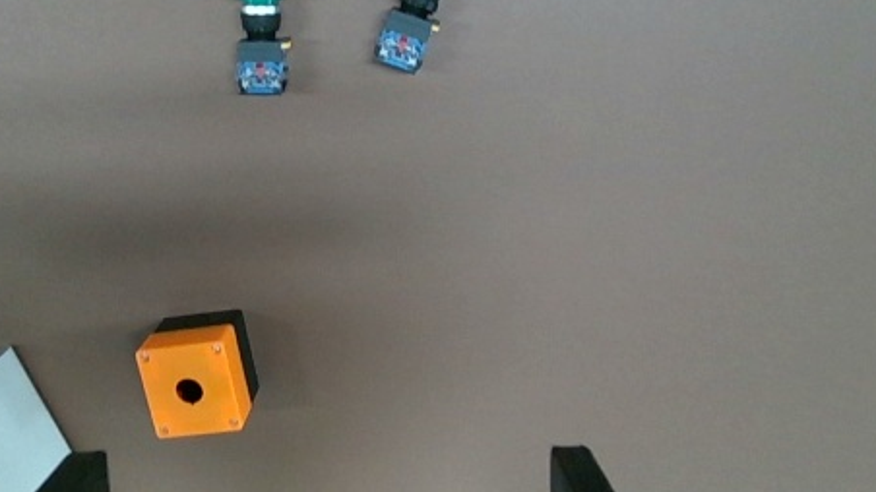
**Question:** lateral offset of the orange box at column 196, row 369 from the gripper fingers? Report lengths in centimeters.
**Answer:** 12.8 cm left.

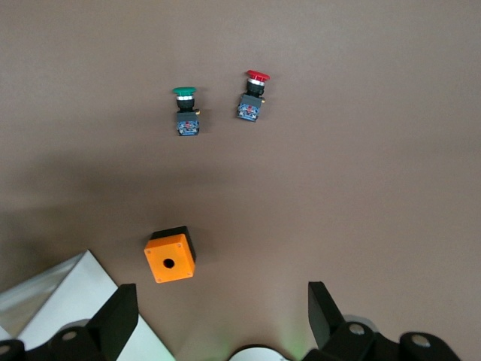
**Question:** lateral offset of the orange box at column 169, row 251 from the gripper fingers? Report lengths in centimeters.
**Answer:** 11.9 cm left.

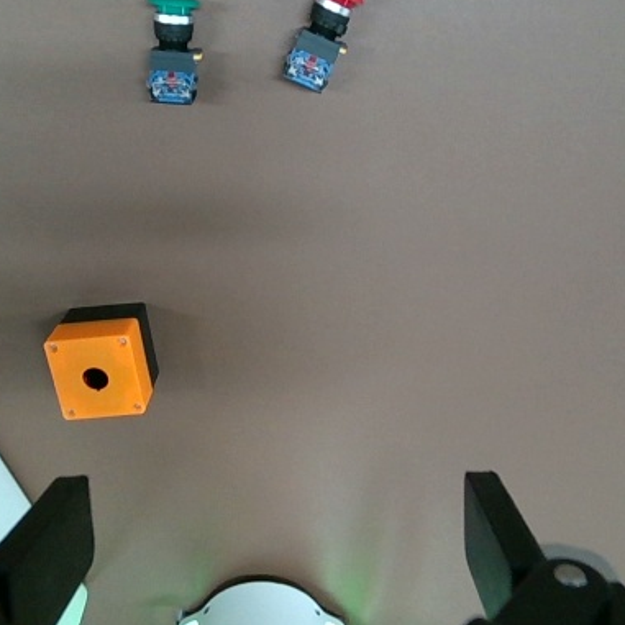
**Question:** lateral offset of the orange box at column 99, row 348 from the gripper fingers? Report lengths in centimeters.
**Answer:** 16.9 cm left.

